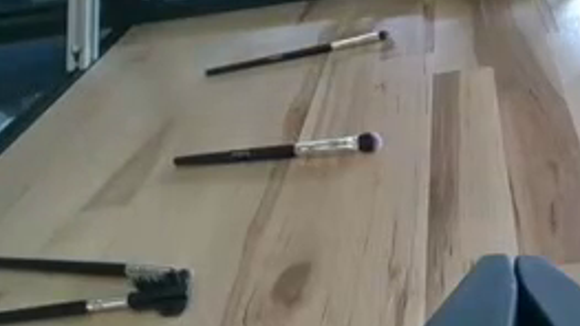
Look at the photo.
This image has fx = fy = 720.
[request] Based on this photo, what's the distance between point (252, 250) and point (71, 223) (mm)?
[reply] 127 mm
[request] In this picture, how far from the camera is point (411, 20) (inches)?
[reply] 24.4 in
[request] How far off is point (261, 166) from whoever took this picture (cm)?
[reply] 45.6 cm
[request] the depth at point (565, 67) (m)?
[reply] 0.472 m
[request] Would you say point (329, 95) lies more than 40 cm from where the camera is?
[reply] Yes
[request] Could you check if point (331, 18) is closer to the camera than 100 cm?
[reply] Yes
